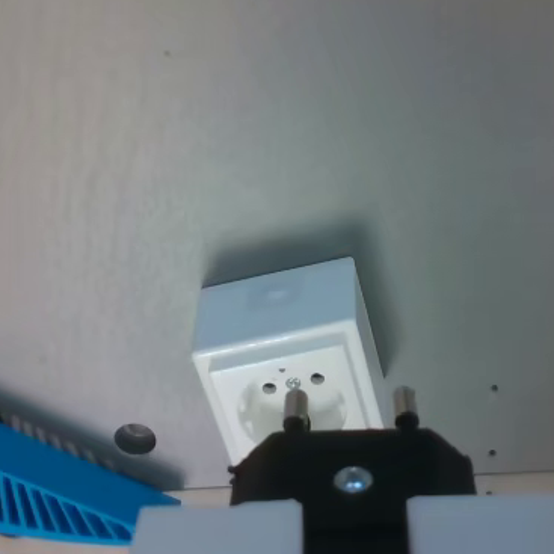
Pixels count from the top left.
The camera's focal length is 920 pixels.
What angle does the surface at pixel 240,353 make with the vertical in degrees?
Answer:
43
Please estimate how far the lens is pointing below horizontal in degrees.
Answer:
59
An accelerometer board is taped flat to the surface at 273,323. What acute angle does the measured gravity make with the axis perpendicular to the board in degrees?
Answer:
88
